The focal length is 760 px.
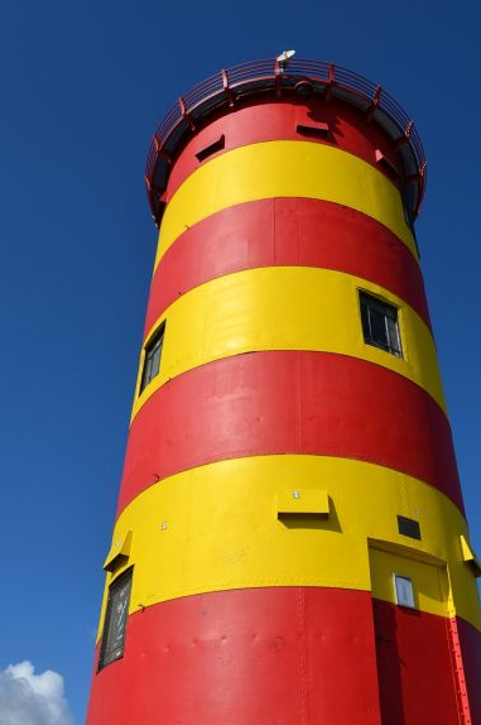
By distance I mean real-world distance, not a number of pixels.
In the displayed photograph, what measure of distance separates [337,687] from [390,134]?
14105 mm

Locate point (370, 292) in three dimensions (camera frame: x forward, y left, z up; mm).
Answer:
(15577, -2651, 1428)

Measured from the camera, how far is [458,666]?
12274mm

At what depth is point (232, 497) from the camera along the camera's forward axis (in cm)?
1243

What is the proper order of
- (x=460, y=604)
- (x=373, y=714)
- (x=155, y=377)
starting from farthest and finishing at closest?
(x=155, y=377) > (x=460, y=604) > (x=373, y=714)

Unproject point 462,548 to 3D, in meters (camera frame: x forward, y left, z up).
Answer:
(13.71, -4.04, -3.38)

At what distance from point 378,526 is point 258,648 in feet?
9.24

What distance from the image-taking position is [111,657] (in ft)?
43.2

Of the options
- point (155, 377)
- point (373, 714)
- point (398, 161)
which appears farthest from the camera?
point (398, 161)

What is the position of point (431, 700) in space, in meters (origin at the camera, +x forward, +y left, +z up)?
(11.72, -2.97, -5.26)

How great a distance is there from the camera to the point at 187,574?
39.6 feet

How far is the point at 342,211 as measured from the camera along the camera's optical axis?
1652cm

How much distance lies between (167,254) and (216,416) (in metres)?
5.83

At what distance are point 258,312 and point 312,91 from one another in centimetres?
708

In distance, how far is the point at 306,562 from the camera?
38.2ft

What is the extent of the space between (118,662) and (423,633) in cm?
509

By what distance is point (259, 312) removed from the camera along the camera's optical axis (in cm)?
1457

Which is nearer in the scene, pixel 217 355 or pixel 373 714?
pixel 373 714

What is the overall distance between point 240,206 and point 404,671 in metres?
9.81

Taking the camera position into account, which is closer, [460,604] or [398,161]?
[460,604]

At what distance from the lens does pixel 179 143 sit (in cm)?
2026

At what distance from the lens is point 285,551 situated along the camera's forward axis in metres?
11.8

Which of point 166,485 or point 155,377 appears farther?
point 155,377
